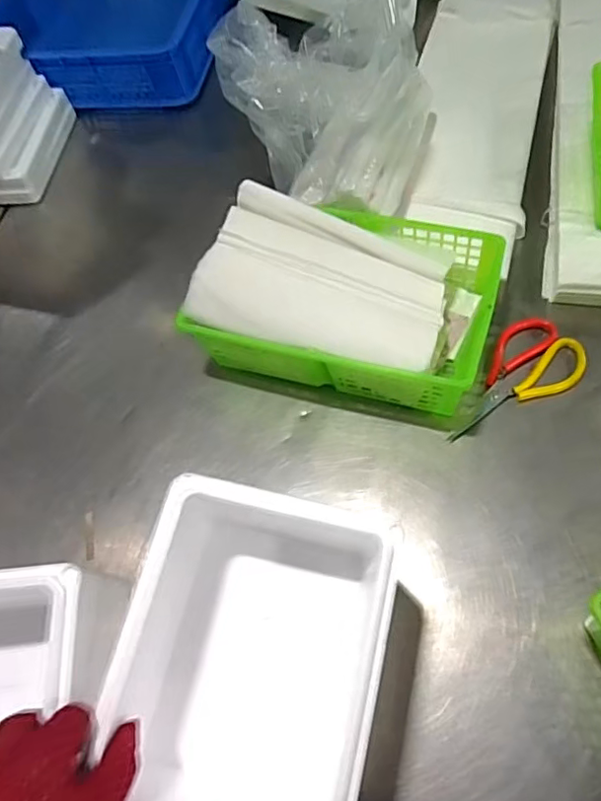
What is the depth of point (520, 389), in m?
0.684
